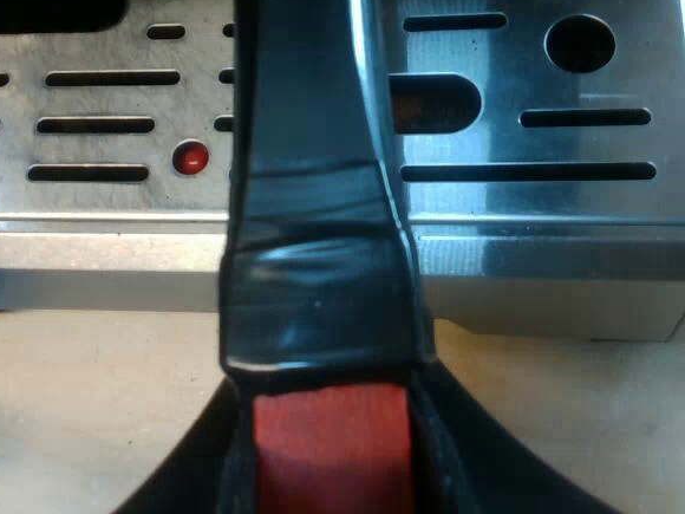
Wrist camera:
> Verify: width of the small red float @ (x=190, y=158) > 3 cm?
no
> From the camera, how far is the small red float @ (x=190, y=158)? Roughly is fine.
Somewhere near 21 cm.
